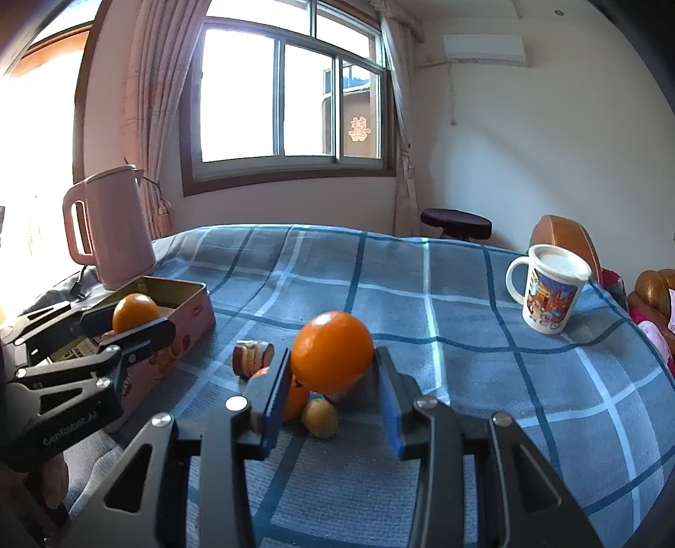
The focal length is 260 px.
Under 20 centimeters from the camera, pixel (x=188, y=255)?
No.
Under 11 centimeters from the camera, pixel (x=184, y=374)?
No.
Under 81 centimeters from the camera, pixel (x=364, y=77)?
No.
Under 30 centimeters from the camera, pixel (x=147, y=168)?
No.
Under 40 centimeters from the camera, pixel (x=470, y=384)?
Yes.
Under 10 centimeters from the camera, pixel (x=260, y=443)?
Yes.
